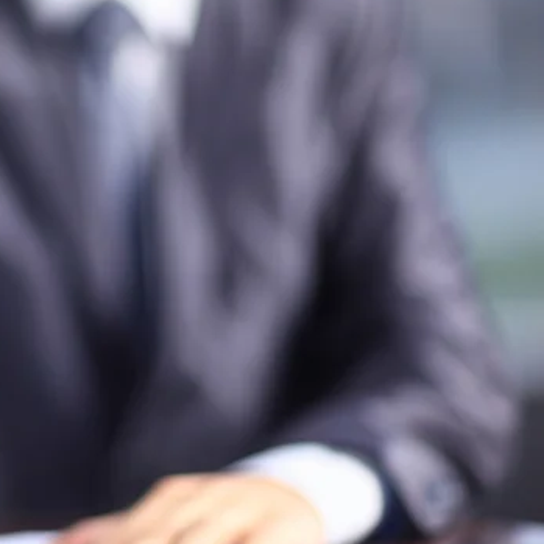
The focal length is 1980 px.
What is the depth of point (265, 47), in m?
1.441
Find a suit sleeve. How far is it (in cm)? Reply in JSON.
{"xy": [401, 301], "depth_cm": 134.4}
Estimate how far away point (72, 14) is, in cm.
139.8
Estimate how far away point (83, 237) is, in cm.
137.4
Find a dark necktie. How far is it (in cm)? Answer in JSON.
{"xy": [116, 158], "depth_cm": 139.7}
